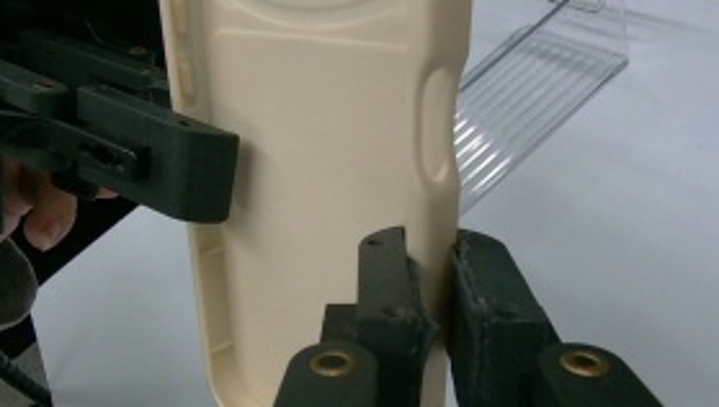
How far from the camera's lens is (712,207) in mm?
264

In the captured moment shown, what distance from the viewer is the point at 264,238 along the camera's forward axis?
0.521 feet

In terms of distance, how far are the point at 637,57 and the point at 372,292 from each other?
0.330 meters

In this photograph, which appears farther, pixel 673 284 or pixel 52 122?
pixel 673 284

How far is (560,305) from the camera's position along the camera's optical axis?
26.5cm

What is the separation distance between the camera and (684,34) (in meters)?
0.342

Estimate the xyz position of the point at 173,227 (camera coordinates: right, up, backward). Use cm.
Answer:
(-14.5, -2.0, -44.4)

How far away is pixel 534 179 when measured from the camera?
1.055 ft

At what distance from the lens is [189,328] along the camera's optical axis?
0.366 meters

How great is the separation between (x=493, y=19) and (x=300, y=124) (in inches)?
13.92

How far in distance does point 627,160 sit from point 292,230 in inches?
8.95

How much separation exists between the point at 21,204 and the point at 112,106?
0.087 metres

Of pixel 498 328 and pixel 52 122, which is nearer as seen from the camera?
pixel 498 328

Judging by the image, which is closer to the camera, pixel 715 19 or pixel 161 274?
pixel 715 19

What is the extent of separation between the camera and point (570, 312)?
0.261 meters

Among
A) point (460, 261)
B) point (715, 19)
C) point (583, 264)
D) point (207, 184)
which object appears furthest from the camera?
point (715, 19)

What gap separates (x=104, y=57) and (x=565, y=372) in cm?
15.4

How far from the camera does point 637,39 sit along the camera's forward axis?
1.173 ft

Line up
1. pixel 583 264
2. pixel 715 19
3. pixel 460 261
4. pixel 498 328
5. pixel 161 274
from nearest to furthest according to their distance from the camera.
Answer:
pixel 498 328 < pixel 460 261 < pixel 583 264 < pixel 715 19 < pixel 161 274

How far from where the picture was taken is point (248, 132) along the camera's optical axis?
14.4cm

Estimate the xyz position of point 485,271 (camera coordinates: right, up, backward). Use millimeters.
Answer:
(20, -11, -89)

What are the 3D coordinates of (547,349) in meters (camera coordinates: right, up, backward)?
(0.025, -0.020, -0.073)
